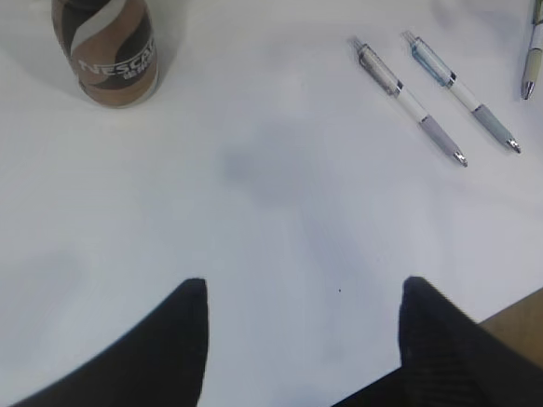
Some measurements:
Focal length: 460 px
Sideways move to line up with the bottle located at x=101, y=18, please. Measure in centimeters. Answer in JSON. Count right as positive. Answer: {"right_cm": -11.0}
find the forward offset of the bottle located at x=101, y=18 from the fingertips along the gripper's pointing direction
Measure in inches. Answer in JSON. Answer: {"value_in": 6.6}
